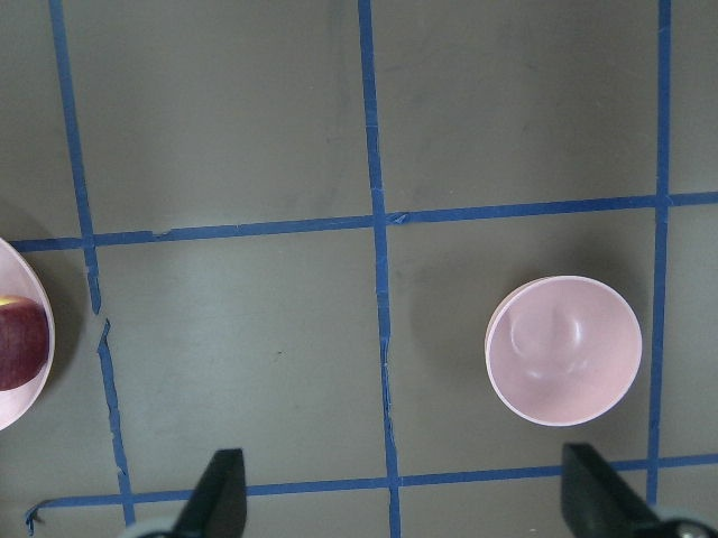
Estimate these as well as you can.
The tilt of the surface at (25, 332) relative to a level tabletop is 78°.
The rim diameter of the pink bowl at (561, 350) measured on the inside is 0.11 m.
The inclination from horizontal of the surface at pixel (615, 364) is 67°.
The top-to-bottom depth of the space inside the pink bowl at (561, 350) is 0.05 m.
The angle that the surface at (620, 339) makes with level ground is 64°.
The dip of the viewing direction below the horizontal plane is 81°.
